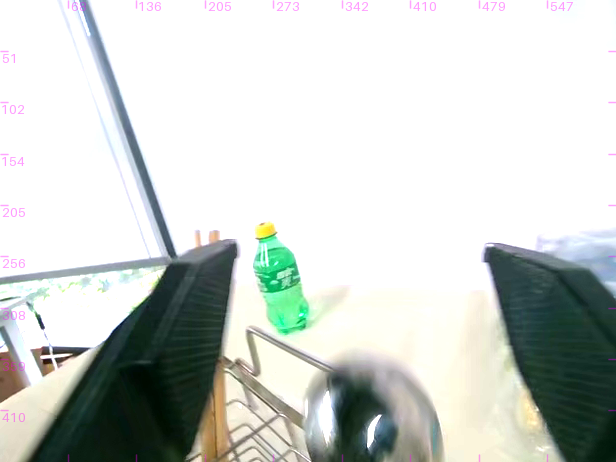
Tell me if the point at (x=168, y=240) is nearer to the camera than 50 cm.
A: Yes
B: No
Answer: B
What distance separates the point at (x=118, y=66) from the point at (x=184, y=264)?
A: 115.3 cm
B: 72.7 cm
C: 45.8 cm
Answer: A
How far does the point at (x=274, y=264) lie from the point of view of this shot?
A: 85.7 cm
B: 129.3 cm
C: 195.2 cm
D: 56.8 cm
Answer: D
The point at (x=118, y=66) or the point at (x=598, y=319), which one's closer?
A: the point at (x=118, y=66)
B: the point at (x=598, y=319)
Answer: B
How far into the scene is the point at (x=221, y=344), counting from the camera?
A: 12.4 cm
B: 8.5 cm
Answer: B
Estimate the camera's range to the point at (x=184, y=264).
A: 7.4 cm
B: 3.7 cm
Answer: A
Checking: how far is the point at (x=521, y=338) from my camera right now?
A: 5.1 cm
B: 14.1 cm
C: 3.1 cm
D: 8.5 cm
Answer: D
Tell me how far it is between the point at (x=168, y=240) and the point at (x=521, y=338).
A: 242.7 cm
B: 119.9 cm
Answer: B
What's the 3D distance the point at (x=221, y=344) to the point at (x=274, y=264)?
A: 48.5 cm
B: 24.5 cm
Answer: A
